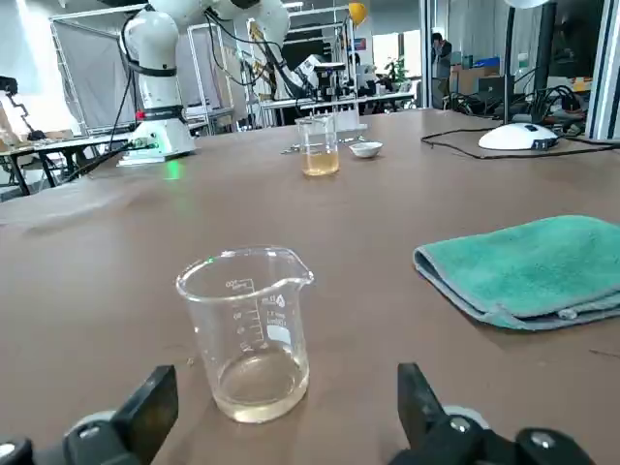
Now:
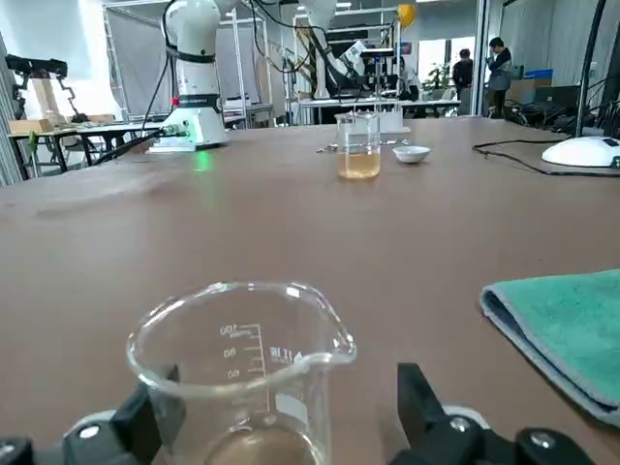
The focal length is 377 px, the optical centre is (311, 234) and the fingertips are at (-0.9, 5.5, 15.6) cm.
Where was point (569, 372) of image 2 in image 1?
[466, 296]
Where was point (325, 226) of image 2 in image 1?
[294, 217]
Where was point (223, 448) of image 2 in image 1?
[236, 364]
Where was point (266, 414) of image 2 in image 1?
[261, 342]
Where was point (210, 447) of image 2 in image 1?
[227, 364]
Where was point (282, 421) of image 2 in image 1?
[273, 346]
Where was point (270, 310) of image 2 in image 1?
[259, 268]
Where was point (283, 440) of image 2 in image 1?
[275, 356]
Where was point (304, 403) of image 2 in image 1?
[288, 329]
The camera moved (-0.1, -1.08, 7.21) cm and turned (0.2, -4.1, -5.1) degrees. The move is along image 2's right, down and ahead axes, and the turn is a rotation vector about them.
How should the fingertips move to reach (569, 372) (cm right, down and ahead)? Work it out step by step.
In image 1: (466, 296)
Lens distortion: small
With the camera's turn undone = (466, 296) rotated by (-0.2, 4.1, 5.1) degrees = (492, 315)
Shift in x = 492 - 569 = -77 px
Pixels from centre = 492 - 311 = 181 px
Depth = (focal length * move right - pixels from centre * move ahead) / shift = (377 * (-0.1) - 181 * 7.21) / (-77) = (-37.7 - 1305.01) / (-77) = -1342.71 / (-77) = 17.4 cm
Right of the camera ~ 12.0 cm
Down from the camera ~ 6.5 cm
Offset = (right, down, depth) - fingertips = (12.0, 6.5, 17.4) - (-0.9, 5.5, 15.6) = (12.9, 1.0, 1.8) cm
If I closed now, would that point be between the fingertips? no
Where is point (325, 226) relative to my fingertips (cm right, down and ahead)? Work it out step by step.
In image 1: (294, 217)
Lens distortion: small
With the camera's turn undone = (294, 217) rotated by (-0.2, 4.1, 5.1) degrees = (322, 218)
Shift in y = 218 - 226 = -8 px, too small to triangulate
Depth ~ 40.6 cm
Right of the camera = (x - centre x) * depth / focal length = (325 - 311) * 40.6 / 377 = 1.5 cm
Down from the camera = (y - centre y) * depth / focal length = (226 - 234) * 40.6 / 377 = -0.9 cm
Offset = (right, down, depth) - fingertips = (1.5, -0.9, 40.6) - (-0.9, 5.5, 15.6) = (2.4, -6.4, 25.0) cm
If I closed now, would that point be between the fingertips? no
